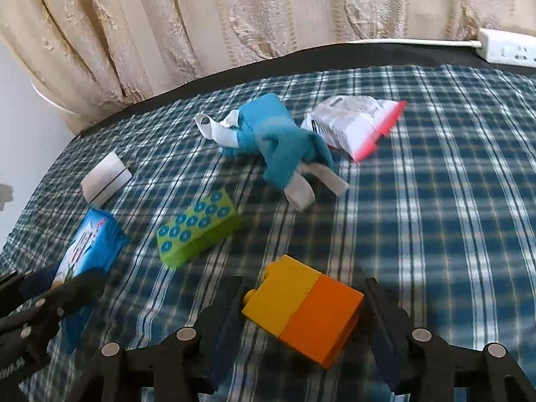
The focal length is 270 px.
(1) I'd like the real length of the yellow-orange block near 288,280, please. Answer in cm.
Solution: Approx. 3.0 cm
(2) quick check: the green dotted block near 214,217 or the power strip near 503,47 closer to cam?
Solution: The green dotted block
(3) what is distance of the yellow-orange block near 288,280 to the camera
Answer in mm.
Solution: Approx. 104 mm
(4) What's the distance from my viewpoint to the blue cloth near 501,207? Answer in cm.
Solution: Approx. 13.4 cm
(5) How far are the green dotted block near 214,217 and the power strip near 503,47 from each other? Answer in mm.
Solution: Approx. 408 mm
